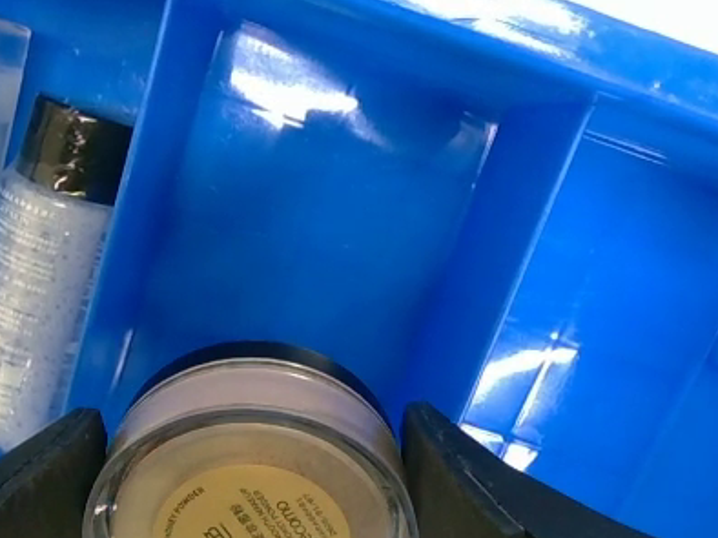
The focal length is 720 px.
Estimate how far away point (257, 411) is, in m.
0.115
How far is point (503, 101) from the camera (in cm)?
17.0
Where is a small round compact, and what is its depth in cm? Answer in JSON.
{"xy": [252, 526], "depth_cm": 11.9}
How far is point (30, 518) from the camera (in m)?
0.088
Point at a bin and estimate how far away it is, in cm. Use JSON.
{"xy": [569, 228], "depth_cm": 19.6}
